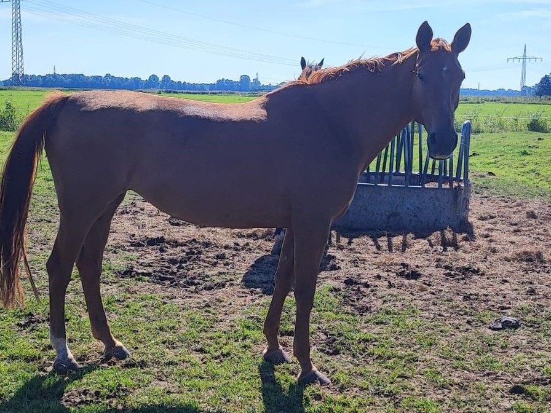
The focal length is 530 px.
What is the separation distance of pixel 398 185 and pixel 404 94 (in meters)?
5.41

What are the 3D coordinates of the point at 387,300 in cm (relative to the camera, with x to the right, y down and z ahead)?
(124, 104, 596)

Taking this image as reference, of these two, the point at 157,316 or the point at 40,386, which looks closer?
the point at 40,386

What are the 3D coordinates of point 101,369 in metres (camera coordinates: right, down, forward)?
(-1.42, 1.33, 4.27)

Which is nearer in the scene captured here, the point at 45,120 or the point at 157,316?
the point at 45,120

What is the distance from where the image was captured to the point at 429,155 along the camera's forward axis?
14.0ft

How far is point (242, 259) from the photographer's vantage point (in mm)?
7224

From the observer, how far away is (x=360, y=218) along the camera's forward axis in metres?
8.96

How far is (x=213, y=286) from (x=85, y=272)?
1.88m

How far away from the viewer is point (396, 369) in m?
4.43

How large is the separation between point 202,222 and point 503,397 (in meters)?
2.69

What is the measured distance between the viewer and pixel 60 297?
4321mm

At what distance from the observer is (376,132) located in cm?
440

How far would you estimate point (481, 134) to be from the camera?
2411 cm

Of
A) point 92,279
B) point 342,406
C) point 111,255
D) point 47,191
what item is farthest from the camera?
point 47,191

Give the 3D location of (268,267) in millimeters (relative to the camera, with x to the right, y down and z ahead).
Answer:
(-95, 791, 6936)

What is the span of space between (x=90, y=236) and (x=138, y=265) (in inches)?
88.0

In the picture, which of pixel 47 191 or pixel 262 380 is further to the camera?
pixel 47 191

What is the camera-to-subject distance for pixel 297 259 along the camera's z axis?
4.33m

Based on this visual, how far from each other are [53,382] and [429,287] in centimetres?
427

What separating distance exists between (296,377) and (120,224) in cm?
543

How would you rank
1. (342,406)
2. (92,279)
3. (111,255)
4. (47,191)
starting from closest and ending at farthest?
1. (342,406)
2. (92,279)
3. (111,255)
4. (47,191)

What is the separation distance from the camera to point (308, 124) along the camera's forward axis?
4340 mm
